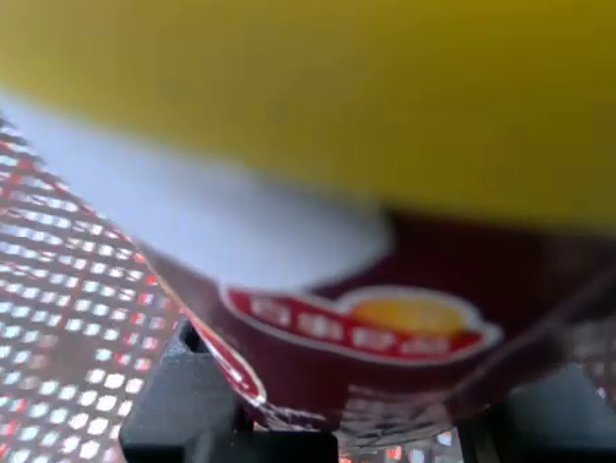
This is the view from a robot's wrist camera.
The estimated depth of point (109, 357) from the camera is 23.3 cm.
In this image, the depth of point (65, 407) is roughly 22.5 cm.
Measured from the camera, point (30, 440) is 21.9 cm away.
